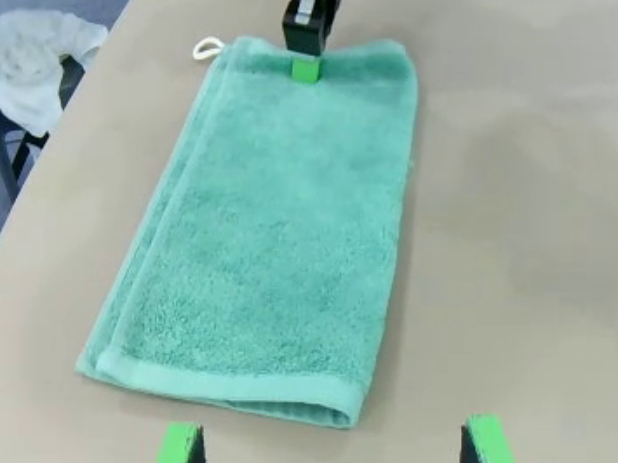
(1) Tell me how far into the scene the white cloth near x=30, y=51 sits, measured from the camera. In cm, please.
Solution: 130.7cm
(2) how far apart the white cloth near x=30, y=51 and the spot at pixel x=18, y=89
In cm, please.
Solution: 9.5cm
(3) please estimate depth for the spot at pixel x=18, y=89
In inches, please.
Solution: 50.8in
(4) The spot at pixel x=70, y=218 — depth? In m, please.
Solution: 0.451m
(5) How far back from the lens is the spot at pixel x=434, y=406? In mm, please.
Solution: 348mm
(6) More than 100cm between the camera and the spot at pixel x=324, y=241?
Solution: nope
